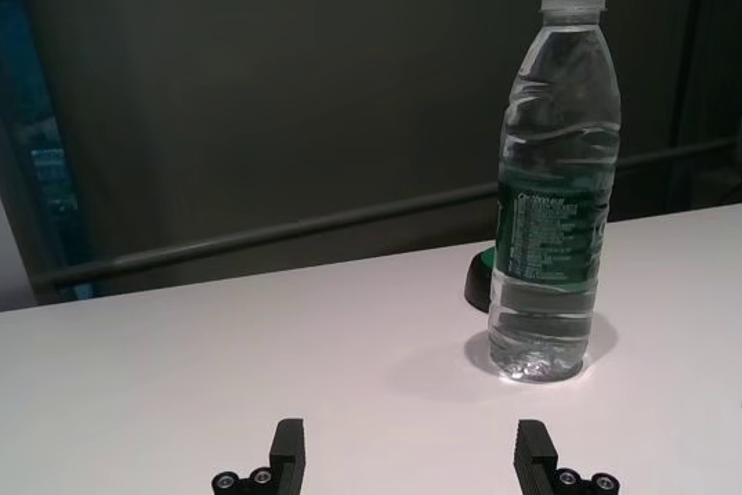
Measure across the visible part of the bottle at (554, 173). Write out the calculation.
Real span: about 5.9 cm
Edge pixels: (500, 169), (613, 178)
Apparent span = sqrt((613 - 500)^2 + (178 - 169)^2) = 113 px
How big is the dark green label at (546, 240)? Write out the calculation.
Real span: about 5.8 cm
Edge pixels: (539, 283), (556, 180)
Apparent span = sqrt((556 - 539)^2 + (283 - 180)^2) = 104 px
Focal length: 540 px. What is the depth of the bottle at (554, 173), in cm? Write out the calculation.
Depth = focal length * real span / apparent span = 540 * 5.9 / 113 = 28.2 cm
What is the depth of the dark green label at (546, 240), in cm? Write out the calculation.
Depth = focal length * real span / apparent span = 540 * 5.8 / 104 = 30.1 cm
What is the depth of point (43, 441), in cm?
30.0
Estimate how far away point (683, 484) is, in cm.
25.2
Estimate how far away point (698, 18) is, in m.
1.104
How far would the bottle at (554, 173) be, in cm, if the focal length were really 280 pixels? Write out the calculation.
Depth = focal length * real span / apparent span = 280 * 5.9 / 113 = 14.6 cm
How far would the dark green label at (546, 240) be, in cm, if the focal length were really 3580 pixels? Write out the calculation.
Depth = focal length * real span / apparent span = 3580 * 5.8 / 104 = 199.7 cm
